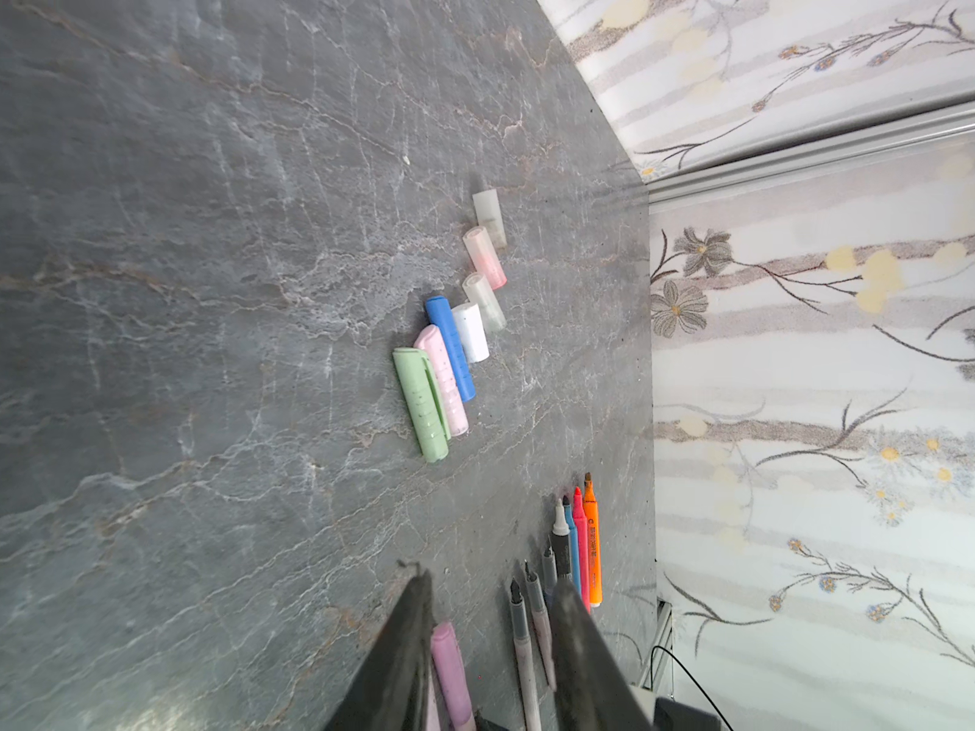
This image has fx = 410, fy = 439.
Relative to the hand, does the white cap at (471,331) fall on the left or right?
Left.
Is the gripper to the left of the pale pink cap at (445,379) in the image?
No.
